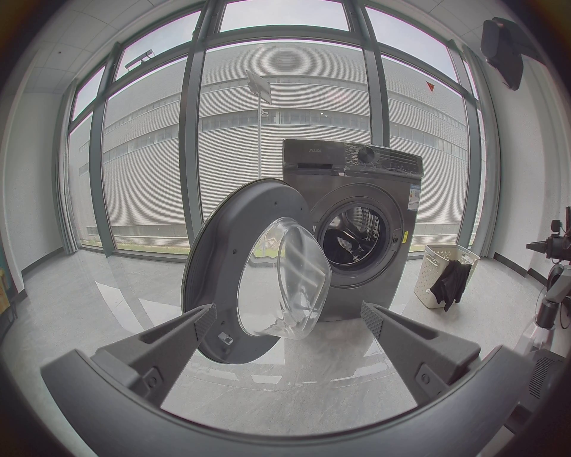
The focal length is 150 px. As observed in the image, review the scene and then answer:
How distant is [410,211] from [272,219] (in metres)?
0.612

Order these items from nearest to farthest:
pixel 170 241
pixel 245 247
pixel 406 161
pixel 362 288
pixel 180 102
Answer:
pixel 245 247
pixel 406 161
pixel 362 288
pixel 180 102
pixel 170 241

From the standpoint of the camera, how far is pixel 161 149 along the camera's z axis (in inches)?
40.54

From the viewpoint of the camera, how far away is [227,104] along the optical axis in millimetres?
971

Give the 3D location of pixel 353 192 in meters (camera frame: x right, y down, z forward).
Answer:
(0.252, -0.133, 0.533)

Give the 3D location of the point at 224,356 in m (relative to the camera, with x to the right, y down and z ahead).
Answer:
(-0.109, 0.231, 0.217)

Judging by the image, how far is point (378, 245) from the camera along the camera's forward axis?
2.098 ft

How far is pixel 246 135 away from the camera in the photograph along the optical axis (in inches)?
41.26

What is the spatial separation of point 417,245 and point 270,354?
1.713 metres

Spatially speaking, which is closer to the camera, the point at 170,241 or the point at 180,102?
the point at 180,102

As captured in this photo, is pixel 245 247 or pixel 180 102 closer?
pixel 245 247

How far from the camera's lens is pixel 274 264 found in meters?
0.292

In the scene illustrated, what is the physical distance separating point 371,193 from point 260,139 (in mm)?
894

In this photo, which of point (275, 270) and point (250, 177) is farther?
point (250, 177)

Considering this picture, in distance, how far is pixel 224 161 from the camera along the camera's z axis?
1111mm

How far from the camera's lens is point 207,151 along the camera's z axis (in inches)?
42.58

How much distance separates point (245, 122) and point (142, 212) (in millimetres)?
1326

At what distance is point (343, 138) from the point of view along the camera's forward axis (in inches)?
40.42

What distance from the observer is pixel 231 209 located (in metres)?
0.222

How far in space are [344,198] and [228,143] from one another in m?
1.006

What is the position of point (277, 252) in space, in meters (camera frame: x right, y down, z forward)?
(-0.015, 0.047, 0.300)

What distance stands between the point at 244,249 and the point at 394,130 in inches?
59.39

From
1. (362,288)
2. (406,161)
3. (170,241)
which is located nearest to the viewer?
(406,161)
